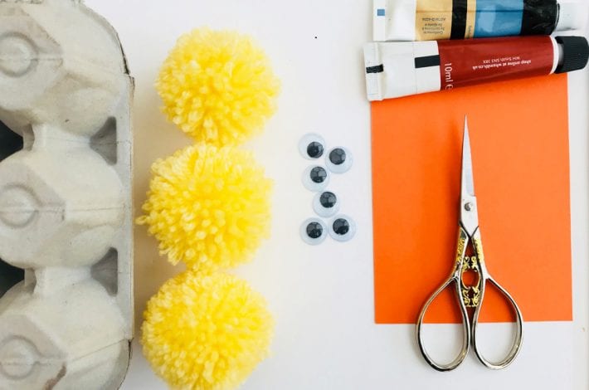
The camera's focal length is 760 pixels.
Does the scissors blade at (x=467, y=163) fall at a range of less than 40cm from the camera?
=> Yes
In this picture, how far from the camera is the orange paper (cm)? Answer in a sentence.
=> The orange paper sits about 34.4cm away.
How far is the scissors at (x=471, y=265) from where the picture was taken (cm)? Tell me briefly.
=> Maybe 33.6cm.
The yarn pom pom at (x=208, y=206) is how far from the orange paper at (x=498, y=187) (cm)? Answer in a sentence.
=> I get 13.4cm.
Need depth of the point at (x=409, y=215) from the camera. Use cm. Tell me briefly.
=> Looks like 34.3cm.
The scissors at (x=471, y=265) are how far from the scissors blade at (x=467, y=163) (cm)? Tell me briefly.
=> Approximately 4.5cm.
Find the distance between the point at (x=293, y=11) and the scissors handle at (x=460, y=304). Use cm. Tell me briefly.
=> ~15.2cm
